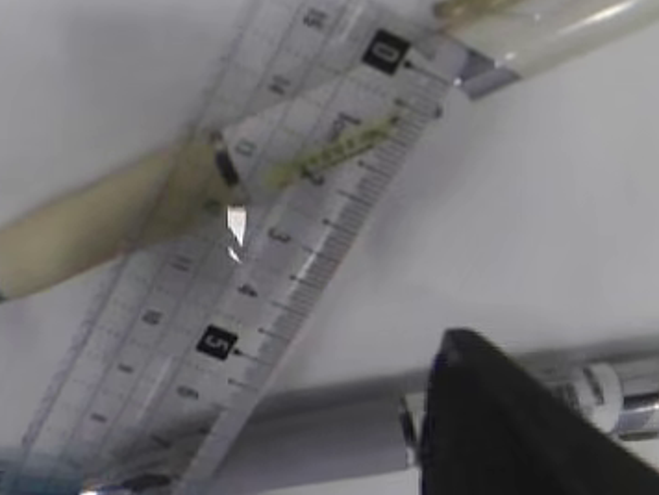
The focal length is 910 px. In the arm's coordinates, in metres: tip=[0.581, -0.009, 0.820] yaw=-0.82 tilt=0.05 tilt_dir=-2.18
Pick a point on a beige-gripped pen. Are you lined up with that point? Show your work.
Beige-gripped pen: at (89, 225)
Going straight down, the gripper lands at: (190, 302)
Error right in the image ≈ -0.015 m
Error up in the image ≈ 0.011 m
Image right, in the arm's axes = (cos(yaw), sin(yaw)) = (cos(-0.82), sin(-0.82)) = (0.682, -0.731)
Image up, in the arm's axes = (-sin(yaw), cos(yaw)) = (0.731, 0.682)
Move = error right × image right + error up × image up = -0.015 × (0.682, -0.731) + 0.011 × (0.731, 0.682) = (-0.002, 0.018) m
Goal = tip + move = (0.581, -0.009) + (-0.002, 0.018) = (0.579, 0.009) m
Length of the move = √((-0.002)² + 0.018²) = 0.018 m
Lined up (within 0.02 m)? 0.018 < 0.02, so yes
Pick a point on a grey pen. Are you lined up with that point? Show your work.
Grey pen: at (643, 392)
Going straight down, the gripper lands at: (190, 302)
Error right in the image ≈ 0.072 m
Error up in the image ≈ -0.021 m
Image right, in the arm's axes = (cos(yaw), sin(yaw)) = (cos(-0.82), sin(-0.82)) = (0.682, -0.731)
Image up, in the arm's axes = (-sin(yaw), cos(yaw)) = (0.731, 0.682)
Move = error right × image right + error up × image up = 0.072 × (0.682, -0.731) + (-0.021) × (0.731, 0.682) = (0.034, -0.067) m
Goal = tip + move = (0.581, -0.009) + (0.034, -0.067) = (0.615, -0.076) m
Length of the move = √(0.034² + (-0.067)²) = 0.075 m
Lined up (within 0.02 m)? 0.075 ≥ 0.02, so no
